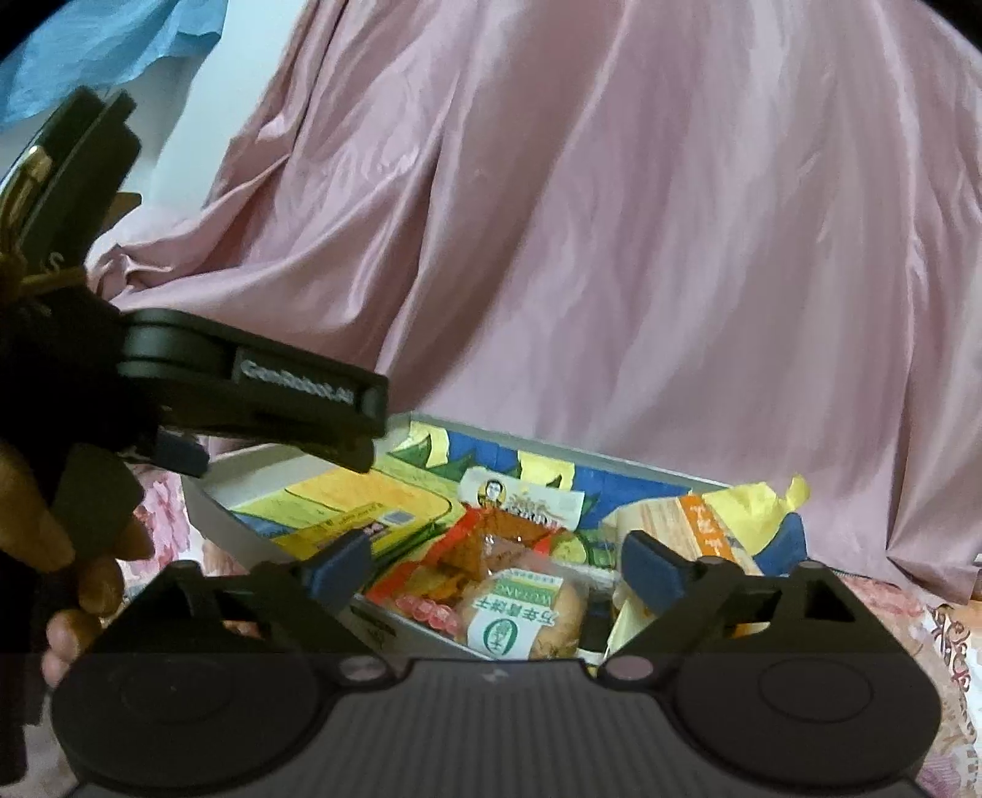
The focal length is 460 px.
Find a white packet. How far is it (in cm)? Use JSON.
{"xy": [521, 497], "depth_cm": 28.9}
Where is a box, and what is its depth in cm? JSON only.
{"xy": [258, 485], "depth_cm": 28.8}
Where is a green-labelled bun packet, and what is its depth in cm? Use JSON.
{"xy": [521, 614], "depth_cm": 15.7}
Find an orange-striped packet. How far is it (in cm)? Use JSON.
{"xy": [693, 528], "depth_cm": 18.0}
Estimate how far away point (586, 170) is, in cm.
44.4
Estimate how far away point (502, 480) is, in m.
0.30
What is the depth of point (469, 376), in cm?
50.7
